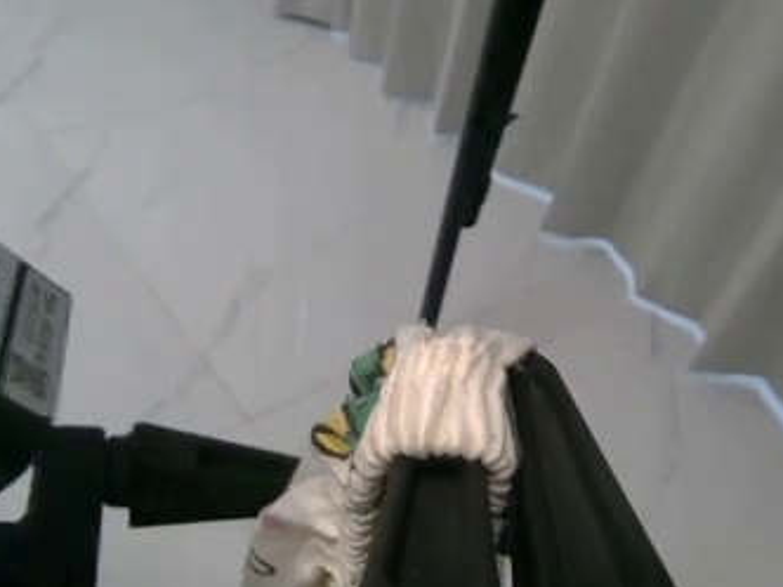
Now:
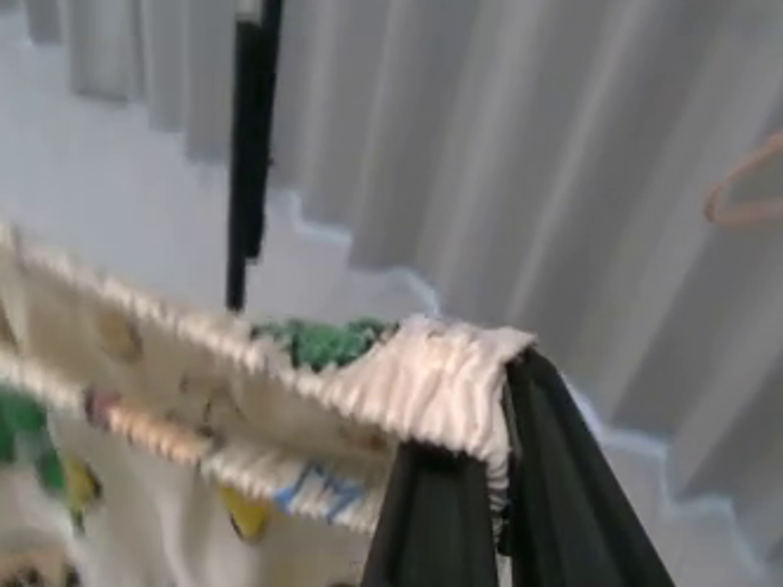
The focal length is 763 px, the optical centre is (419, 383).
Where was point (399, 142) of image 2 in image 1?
[623, 99]
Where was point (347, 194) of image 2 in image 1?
[552, 151]
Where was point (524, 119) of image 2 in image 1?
out of view
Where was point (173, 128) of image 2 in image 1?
[373, 61]
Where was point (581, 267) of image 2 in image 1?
out of view
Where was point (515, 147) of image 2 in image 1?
[764, 118]
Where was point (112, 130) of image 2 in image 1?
[312, 60]
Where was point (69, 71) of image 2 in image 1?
out of view
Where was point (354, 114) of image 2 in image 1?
[575, 63]
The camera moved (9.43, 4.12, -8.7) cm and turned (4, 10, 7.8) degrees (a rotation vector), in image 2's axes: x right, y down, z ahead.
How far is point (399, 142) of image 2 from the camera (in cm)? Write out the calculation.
Match in image 1: (623, 99)
Lens distortion: small
Without the rotation = (623, 99) rotated by (-4, -10, -7.8) degrees = (448, 150)
Shift in x = 448 - 399 = 49 px
Pixels from centre = 448 - 419 = 29 px
Depth = (focal length * move right - pixels from centre * move ahead) / shift = (763 * 9.43 - 29 * (-8.7)) / 49 = (7195.09 - (-252.3)) / 49 = 7447.39 / 49 = 152.0 cm
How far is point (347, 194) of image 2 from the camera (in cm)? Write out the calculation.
Match in image 1: (552, 151)
Lens distortion: small
Without the rotation = (552, 151) rotated by (-4, -10, -7.8) degrees = (389, 204)
Shift in x = 389 - 347 = 42 px
Pixels from centre = 389 - 419 = -30 px
Depth = (focal length * move right - pixels from centre * move ahead) / shift = (763 * 9.43 - (-30) * (-8.7)) / 42 = (7195.09 - 261) / 42 = 6934.09 / 42 = 165.1 cm
